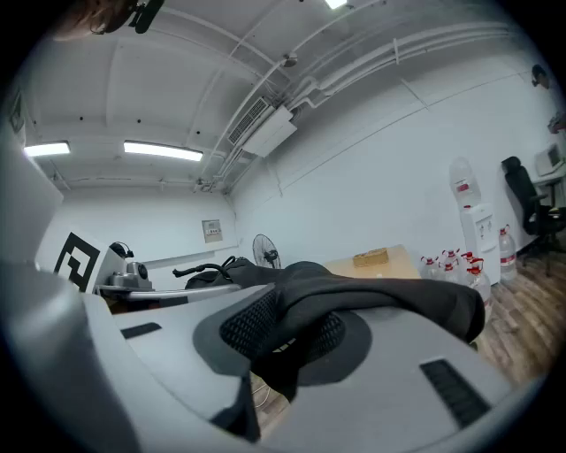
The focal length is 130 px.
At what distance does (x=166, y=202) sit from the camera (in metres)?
2.664

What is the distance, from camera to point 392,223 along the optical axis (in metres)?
1.340

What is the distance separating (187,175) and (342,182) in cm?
344.0

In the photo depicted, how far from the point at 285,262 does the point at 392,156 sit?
2422 millimetres

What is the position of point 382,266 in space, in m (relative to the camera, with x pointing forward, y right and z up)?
(0.888, 0.772, -0.355)

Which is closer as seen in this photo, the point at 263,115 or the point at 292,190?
the point at 263,115

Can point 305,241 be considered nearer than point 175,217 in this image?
Yes

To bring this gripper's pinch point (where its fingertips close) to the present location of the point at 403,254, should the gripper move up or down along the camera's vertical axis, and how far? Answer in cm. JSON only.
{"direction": "down", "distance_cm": 23.0}

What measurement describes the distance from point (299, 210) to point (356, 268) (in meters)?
1.399

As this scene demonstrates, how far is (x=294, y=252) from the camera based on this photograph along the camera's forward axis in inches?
93.77

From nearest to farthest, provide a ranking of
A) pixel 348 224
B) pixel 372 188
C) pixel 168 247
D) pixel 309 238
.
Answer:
pixel 372 188 → pixel 348 224 → pixel 309 238 → pixel 168 247

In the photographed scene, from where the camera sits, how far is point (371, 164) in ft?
4.751

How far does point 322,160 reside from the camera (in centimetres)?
192.4

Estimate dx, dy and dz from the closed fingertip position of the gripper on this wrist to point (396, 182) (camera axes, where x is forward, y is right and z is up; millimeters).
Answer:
(1166, 1329, 515)

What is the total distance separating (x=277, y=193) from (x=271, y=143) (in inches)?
36.97

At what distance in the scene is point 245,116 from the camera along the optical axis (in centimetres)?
165.0

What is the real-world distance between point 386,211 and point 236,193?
3.587 meters

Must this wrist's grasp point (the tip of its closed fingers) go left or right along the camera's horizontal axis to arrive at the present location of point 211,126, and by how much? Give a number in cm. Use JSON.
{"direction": "left", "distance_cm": 135.2}

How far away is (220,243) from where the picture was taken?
3.343 meters

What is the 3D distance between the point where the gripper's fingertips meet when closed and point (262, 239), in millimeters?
2111

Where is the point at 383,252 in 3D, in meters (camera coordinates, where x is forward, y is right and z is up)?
(0.955, 0.825, -0.257)

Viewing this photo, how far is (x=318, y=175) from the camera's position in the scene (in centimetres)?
198.4

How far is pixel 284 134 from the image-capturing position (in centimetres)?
204.1

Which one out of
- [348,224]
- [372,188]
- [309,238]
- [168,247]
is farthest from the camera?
[168,247]

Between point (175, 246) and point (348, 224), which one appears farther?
point (175, 246)

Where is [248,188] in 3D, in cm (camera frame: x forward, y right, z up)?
(331.4, -93.9, 87.1)

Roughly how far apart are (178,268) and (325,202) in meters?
3.380
